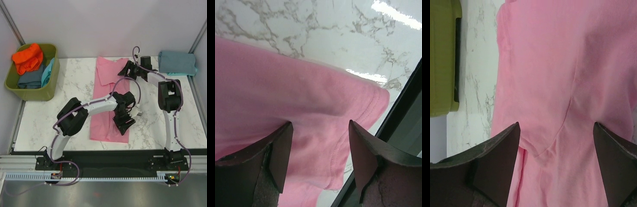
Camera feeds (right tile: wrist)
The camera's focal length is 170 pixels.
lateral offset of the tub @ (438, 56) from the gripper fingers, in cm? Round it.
31 cm to the left

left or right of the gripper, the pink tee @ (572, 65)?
right

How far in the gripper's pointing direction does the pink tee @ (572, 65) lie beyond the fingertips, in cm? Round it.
5 cm

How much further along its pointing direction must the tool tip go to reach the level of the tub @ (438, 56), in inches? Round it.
12 in

